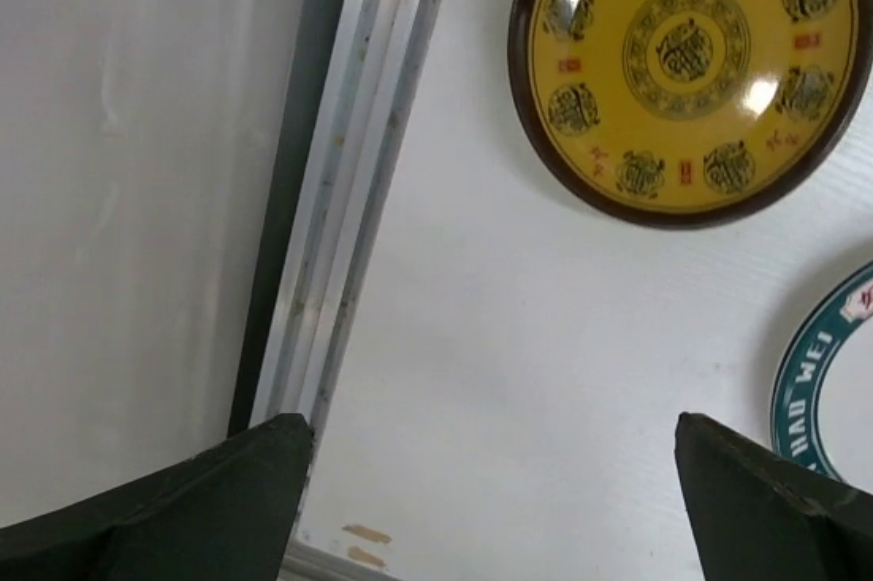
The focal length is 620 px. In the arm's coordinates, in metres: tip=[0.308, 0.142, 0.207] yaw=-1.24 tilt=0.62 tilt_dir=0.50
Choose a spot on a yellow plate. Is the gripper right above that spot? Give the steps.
Yellow plate: pixel (682, 95)
Spot straight below the gripper: (544, 290)
Error right in the image ~ 0.063 m
Error up in the image ~ 0.093 m
Image right, in the arm's axes = (cos(yaw), sin(yaw)) = (cos(-1.24), sin(-1.24)) = (0.325, -0.946)
Image up, in the arm's axes = (-sin(yaw), cos(yaw)) = (0.946, 0.325)
Move = error right * image right + error up * image up = 0.063 * (0.325, -0.946) + 0.093 * (0.946, 0.325) = (0.108, -0.029) m
New position = tip + move = (0.308, 0.142) + (0.108, -0.029) = (0.416, 0.113) m
Length of the move = sqrt(0.108**2 + (-0.029)**2) = 0.112 m
Lined up (within 0.02 m)? 0.112 >= 0.02, so no
